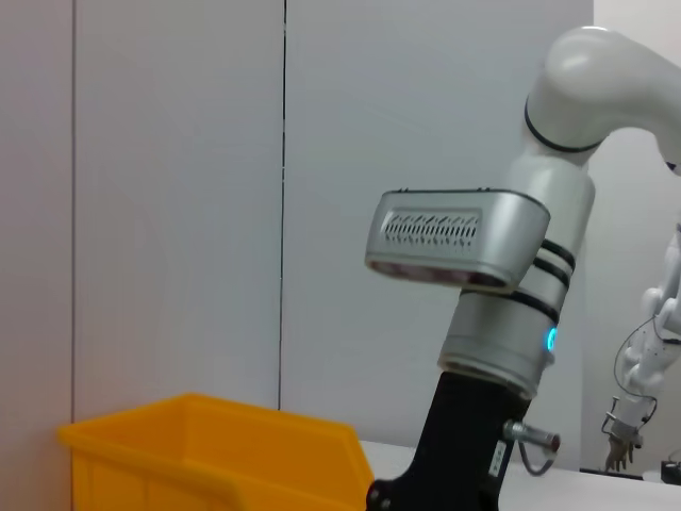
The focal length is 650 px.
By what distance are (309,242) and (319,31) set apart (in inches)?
11.25

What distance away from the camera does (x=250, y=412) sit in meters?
0.566

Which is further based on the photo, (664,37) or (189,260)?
(664,37)

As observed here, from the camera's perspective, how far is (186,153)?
2.247 ft

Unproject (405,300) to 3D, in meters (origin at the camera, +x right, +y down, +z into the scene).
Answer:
(0.097, 0.057, 0.861)

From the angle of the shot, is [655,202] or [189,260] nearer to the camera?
[189,260]

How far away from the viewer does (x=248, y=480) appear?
1.848ft

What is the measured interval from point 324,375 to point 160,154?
398mm

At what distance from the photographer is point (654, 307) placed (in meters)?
1.996

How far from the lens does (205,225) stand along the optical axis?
725mm

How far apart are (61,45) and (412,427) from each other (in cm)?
61.1

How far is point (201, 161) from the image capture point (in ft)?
2.336

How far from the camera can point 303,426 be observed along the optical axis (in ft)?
1.753

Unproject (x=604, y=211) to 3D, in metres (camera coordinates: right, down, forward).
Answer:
(0.963, -0.167, 2.318)

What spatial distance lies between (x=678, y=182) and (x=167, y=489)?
2248 millimetres

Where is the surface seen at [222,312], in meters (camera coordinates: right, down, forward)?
(-0.130, 0.064, 0.765)

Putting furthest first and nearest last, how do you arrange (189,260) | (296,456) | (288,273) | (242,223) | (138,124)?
(288,273) > (242,223) > (189,260) > (138,124) > (296,456)

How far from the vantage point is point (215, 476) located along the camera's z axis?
0.419m

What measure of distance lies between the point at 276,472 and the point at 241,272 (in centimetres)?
30.9

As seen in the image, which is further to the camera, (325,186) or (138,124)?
(325,186)

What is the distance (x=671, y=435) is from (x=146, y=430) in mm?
2140

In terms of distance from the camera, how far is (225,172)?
29.92 inches

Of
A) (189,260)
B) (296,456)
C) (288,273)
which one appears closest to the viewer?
(296,456)
